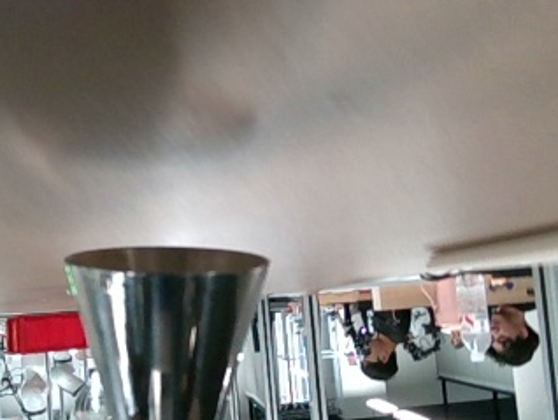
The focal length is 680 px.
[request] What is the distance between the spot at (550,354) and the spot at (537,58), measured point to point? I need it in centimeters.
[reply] 75.5 centimeters
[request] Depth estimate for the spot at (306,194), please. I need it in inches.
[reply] 8.1 inches
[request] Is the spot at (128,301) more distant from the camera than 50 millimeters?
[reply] yes
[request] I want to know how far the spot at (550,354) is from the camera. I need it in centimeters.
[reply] 78.6 centimeters
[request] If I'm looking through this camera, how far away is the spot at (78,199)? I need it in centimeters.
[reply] 18.1 centimeters
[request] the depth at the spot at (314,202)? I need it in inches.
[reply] 9.1 inches
